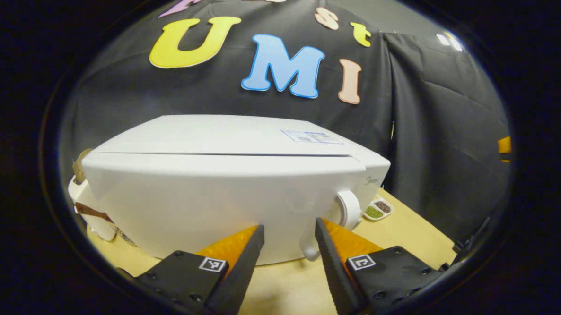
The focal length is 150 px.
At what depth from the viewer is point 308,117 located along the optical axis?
2.161 ft

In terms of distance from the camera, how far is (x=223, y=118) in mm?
303

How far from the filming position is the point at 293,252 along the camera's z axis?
8.31 inches

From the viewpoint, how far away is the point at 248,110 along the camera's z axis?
0.532 metres

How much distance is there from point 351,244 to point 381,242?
0.389 metres

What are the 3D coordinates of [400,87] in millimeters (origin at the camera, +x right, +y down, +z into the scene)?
(835, -564, 691)

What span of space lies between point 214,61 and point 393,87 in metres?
1.102

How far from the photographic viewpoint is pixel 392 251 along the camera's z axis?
0.058 metres

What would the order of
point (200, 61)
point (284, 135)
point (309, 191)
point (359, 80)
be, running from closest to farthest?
point (309, 191)
point (284, 135)
point (200, 61)
point (359, 80)

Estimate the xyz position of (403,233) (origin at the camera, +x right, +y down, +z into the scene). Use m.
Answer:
(0.429, 0.304, 0.329)

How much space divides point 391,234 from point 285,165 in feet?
1.636

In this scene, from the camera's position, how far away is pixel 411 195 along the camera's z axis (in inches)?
26.35

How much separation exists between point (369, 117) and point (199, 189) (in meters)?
0.993

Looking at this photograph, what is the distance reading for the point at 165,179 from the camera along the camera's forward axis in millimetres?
95

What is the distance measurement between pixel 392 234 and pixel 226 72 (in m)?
0.856

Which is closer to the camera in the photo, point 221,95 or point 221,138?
point 221,138

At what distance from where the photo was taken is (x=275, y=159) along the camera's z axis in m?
0.141

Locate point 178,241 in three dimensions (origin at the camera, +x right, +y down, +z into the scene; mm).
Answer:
(-128, 116, 125)

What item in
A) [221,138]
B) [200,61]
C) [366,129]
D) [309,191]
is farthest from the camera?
[366,129]

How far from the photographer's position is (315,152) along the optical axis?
0.174 m

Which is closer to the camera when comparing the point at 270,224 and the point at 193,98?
the point at 270,224

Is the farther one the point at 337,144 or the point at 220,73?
the point at 220,73

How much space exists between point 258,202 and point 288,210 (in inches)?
1.44
